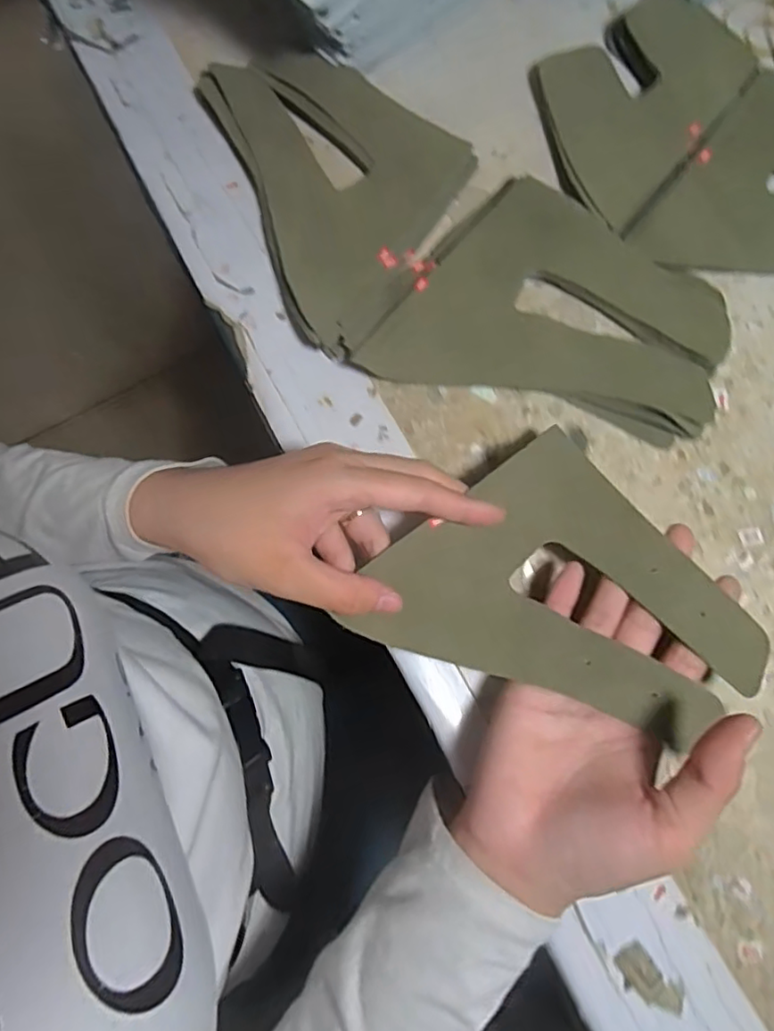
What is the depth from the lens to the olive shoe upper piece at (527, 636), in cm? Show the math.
Edges: (446, 523), (682, 753)
Real size across the view: about 14.7 cm
Size in pixels = sqrt((682 - 446)^2 + (753 - 523)^2) = 330 px
Focal length: about 600 px
Distance from the camera = focal length * real size / size in pixels = 600 * 14.7 / 330 = 26.7 cm
